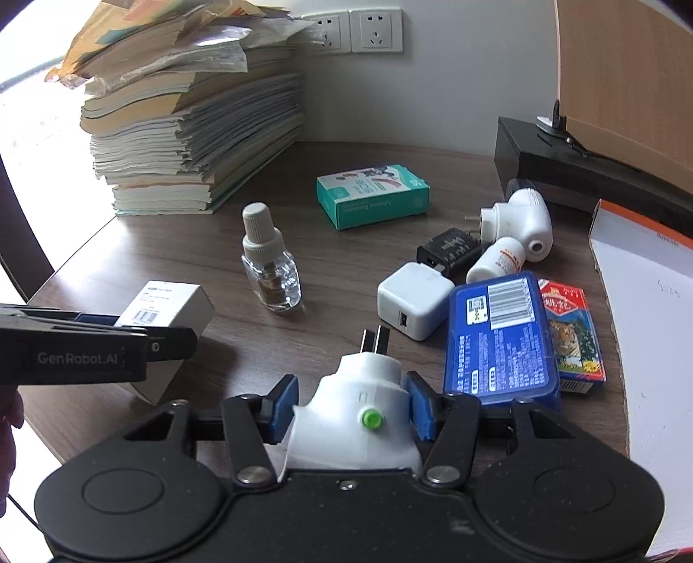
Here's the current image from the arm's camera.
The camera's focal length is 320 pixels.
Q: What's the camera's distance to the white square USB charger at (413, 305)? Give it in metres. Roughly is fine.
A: Looks like 0.19 metres.
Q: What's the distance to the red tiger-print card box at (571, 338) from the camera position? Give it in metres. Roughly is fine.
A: 0.18 metres, roughly.
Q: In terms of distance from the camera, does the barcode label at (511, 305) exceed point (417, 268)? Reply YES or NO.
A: NO
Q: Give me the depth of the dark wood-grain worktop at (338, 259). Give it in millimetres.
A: Roughly 275 millimetres.
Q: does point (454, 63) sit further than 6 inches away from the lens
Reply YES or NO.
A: YES
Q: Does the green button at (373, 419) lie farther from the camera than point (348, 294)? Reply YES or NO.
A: NO
